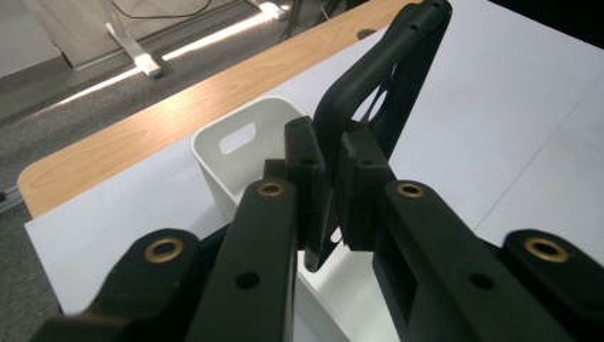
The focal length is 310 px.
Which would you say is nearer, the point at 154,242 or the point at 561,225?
the point at 154,242

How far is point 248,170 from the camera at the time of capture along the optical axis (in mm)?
325

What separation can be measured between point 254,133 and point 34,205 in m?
0.25

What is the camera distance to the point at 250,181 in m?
0.34

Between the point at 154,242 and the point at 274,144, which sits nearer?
the point at 154,242

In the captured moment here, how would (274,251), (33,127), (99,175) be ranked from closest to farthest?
(274,251)
(99,175)
(33,127)

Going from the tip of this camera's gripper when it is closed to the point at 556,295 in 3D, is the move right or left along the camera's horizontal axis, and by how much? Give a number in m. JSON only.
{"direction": "right", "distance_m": 0.040}

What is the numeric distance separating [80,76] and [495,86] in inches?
65.59

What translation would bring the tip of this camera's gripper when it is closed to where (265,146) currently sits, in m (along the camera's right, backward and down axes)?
(-0.042, -0.211, -0.021)

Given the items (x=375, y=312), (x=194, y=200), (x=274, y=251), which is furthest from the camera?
(x=194, y=200)

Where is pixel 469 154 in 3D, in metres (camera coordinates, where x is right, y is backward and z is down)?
(0.204, -0.376, -0.020)

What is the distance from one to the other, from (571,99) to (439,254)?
0.55 m

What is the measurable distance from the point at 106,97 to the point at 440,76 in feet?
4.63

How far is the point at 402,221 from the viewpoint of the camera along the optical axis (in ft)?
0.23

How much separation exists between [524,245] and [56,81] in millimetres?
1820

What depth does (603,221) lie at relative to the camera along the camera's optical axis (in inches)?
13.02

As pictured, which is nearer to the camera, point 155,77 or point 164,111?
point 164,111

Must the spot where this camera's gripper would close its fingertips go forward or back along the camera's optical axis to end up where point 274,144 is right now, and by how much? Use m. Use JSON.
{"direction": "forward", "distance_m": 0.214}

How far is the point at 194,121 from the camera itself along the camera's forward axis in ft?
1.36

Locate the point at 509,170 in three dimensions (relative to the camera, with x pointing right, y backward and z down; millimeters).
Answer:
(246, -364, -1)

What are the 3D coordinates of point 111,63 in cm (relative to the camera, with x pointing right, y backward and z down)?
(-92.5, -149.1, -52.4)

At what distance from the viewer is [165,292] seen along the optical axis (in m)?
0.06

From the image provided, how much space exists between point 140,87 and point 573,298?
161.5cm

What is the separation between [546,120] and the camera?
1.371 ft

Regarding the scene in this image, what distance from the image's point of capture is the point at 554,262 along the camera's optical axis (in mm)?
60

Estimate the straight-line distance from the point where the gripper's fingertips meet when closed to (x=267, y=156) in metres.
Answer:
0.22

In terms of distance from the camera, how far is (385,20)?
0.58 metres
